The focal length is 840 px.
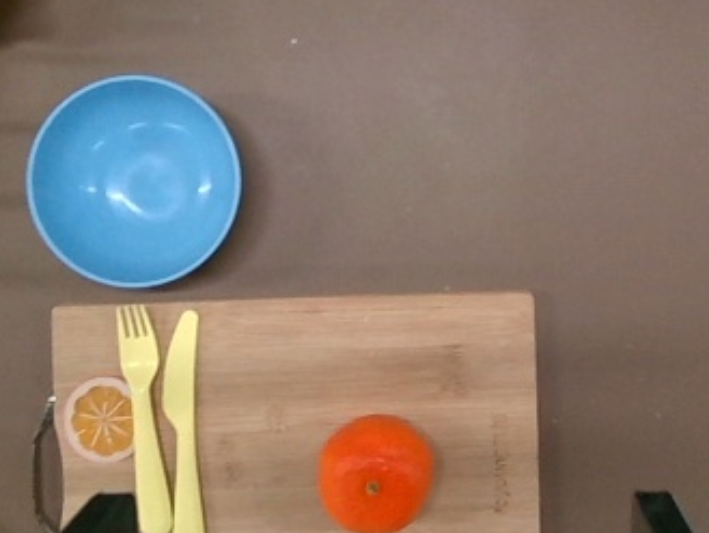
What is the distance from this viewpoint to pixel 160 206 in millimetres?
584

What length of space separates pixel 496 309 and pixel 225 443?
0.206m

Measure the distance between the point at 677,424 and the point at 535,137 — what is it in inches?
8.96

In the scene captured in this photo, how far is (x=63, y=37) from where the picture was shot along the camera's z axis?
59.1 cm

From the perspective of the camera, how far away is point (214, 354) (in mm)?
588

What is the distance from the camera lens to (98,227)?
0.574 m

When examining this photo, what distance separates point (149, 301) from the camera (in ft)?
1.964

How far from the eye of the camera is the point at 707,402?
1.906 feet

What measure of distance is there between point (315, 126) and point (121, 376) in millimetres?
215

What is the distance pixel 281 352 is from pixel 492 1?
0.286m

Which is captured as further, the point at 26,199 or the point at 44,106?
the point at 44,106

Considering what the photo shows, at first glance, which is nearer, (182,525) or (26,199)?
(26,199)

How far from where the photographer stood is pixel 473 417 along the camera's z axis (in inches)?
22.81

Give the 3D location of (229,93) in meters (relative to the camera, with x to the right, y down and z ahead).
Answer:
(-0.086, -0.121, 0.587)

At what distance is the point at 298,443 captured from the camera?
1.933 ft

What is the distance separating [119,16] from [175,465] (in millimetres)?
311

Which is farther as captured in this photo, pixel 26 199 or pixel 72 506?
pixel 72 506

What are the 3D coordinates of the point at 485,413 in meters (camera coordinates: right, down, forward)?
(0.091, 0.100, 0.579)

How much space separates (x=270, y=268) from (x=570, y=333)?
215 millimetres

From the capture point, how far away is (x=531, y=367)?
1.884 ft

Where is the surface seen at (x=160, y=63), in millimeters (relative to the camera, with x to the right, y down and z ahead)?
(-134, -142, 589)
